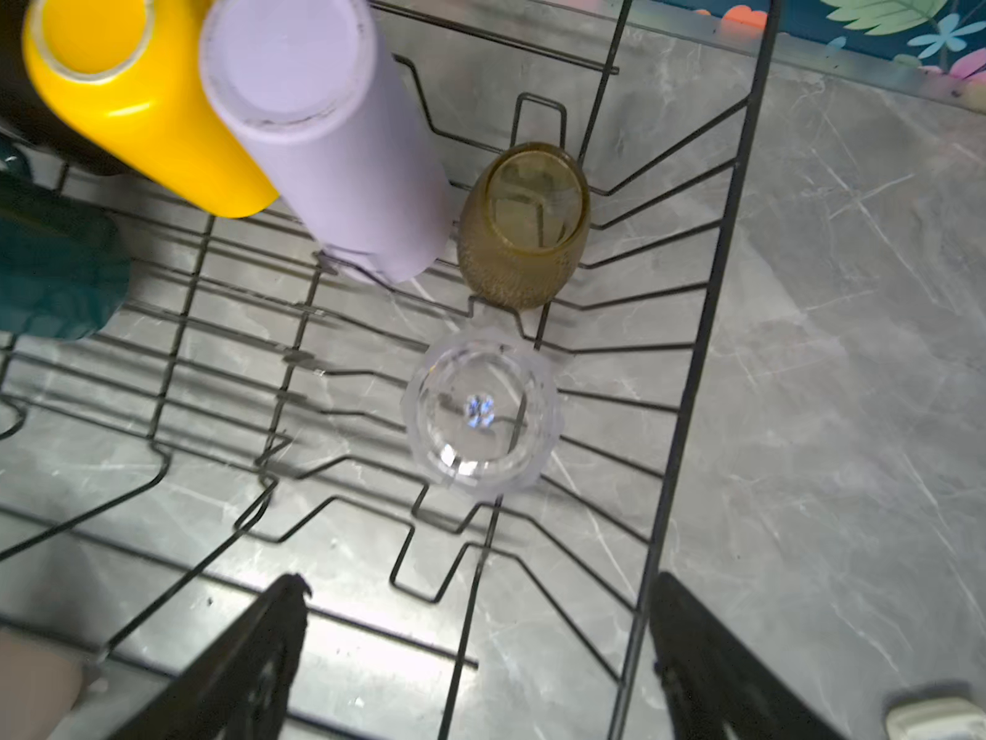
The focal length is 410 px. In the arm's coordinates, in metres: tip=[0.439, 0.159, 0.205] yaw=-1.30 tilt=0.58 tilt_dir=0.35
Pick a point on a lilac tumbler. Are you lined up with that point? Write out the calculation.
Lilac tumbler: at (303, 86)
Spot straight below the gripper: (482, 469)
Offset right in the image ≈ -0.054 m
Offset up in the image ≈ 0.135 m
Image right, in the arm's axes = (cos(yaw), sin(yaw)) = (cos(-1.30), sin(-1.30)) = (0.267, -0.964)
Image up, in the arm's axes = (-sin(yaw), cos(yaw)) = (0.964, 0.267)
Move = offset right * image right + offset up * image up = -0.054 * (0.267, -0.964) + 0.135 * (0.964, 0.267) = (0.116, 0.088) m
Target = tip + move = (0.439, 0.159) + (0.116, 0.088) = (0.555, 0.247) m
Distance to move = sqrt(0.116^2 + 0.088^2) = 0.146 m
Lined up (within 0.02 m)? 0.146 >= 0.02, so no
